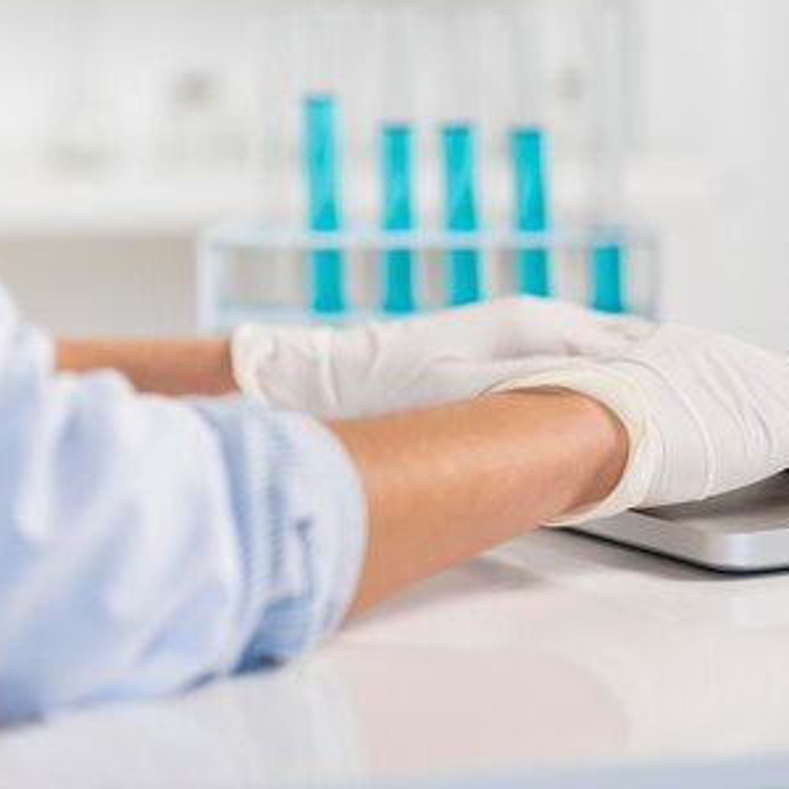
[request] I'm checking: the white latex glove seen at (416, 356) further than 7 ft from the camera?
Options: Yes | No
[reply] No
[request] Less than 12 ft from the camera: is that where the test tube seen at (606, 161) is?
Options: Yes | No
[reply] Yes
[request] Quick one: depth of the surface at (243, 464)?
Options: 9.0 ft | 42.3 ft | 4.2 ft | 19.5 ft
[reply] 4.2 ft
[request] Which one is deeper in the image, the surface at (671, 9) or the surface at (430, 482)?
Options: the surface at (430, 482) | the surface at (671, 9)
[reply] the surface at (671, 9)
